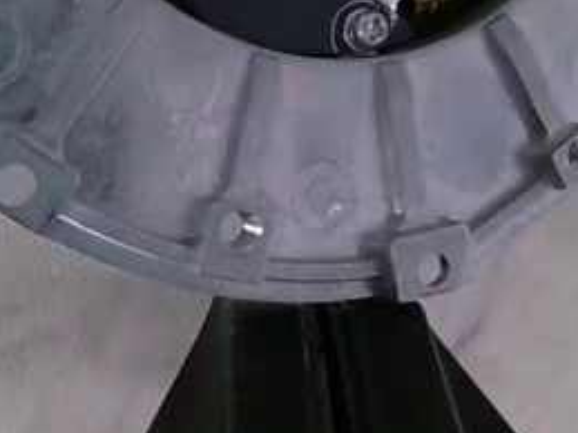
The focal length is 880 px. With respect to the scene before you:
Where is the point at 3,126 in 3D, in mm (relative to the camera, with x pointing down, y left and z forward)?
(-8, 24, 74)

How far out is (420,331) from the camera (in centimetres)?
7.7

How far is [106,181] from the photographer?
79 mm

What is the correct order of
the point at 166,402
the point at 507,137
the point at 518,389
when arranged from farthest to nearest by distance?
1. the point at 518,389
2. the point at 507,137
3. the point at 166,402

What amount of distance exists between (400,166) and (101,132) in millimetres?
29

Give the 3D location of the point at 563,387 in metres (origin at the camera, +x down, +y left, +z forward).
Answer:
(0.027, -0.044, 0.144)

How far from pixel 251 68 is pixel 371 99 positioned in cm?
1.3

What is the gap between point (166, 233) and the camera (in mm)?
80

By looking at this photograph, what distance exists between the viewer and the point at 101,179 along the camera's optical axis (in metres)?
0.08

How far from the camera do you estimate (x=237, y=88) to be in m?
0.08

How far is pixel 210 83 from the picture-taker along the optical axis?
82 mm

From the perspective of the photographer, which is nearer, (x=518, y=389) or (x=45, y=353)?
(x=45, y=353)

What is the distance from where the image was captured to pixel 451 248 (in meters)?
0.09

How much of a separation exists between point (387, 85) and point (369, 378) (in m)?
0.03

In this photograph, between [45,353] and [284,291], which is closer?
[284,291]

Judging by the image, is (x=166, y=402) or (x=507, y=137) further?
(x=507, y=137)

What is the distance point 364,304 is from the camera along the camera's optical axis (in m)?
0.08

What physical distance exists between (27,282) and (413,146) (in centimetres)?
5.1

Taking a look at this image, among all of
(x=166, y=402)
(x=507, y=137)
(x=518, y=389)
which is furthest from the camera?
(x=518, y=389)

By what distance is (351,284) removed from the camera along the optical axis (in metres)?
0.08

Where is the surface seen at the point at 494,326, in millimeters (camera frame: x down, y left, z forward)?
(17, -32, 139)

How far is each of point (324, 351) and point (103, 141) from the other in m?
0.03
